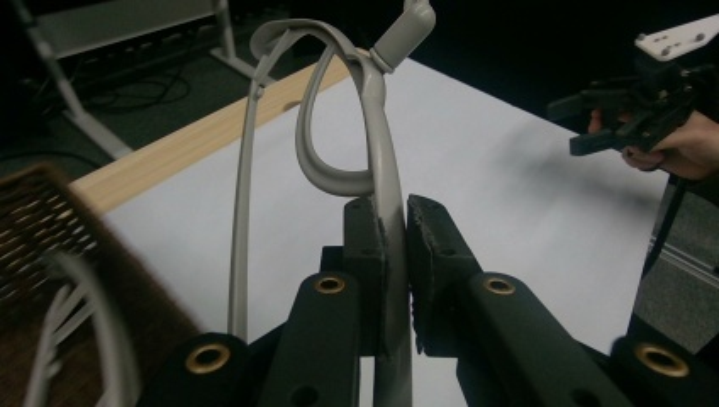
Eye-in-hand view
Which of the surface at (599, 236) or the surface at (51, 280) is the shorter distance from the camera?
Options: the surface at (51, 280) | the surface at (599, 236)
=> the surface at (51, 280)
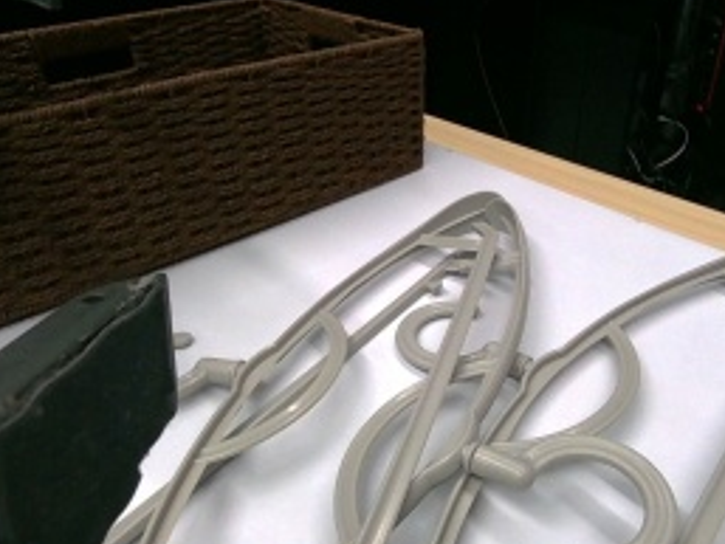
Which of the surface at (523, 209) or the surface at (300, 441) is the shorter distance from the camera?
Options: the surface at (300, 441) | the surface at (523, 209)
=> the surface at (300, 441)
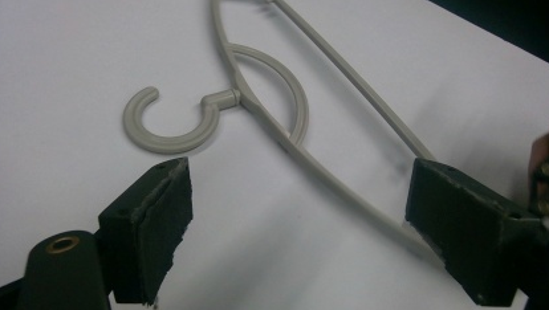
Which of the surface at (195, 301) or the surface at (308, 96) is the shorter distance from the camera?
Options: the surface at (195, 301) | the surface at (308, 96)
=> the surface at (195, 301)
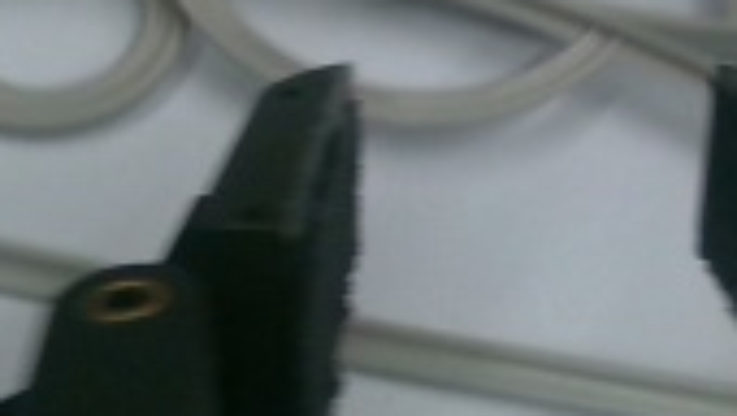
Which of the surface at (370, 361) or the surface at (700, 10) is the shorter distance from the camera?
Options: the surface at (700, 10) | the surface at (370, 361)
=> the surface at (370, 361)
